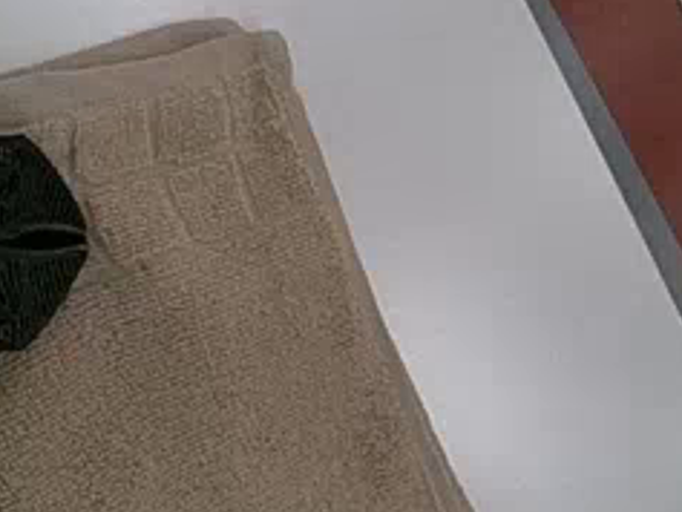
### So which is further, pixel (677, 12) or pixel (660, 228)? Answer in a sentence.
Pixel (677, 12) is further away.

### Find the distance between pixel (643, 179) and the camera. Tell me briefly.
Roughly 198cm.

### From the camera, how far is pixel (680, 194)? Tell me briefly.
Around 209cm.

